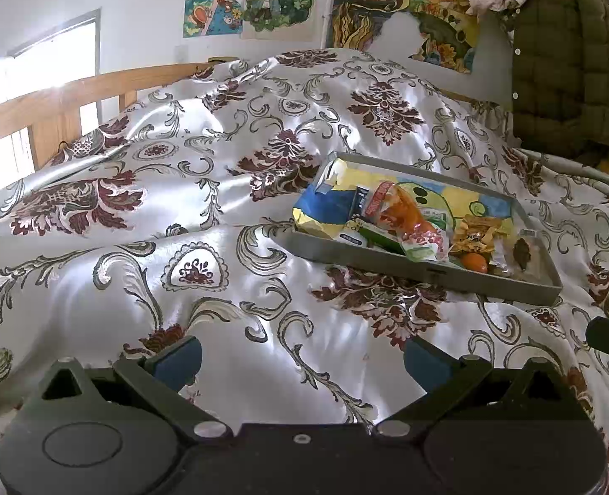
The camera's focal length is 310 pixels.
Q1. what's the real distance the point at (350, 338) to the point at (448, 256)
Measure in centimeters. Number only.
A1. 19.1

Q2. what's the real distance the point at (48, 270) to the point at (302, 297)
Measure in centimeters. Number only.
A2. 23.6

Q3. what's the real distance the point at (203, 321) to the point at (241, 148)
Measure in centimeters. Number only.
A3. 40.1

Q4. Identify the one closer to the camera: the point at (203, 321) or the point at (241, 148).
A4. point at (203, 321)

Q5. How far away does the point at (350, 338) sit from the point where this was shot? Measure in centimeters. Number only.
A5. 26.0

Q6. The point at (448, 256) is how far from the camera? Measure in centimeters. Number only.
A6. 36.9

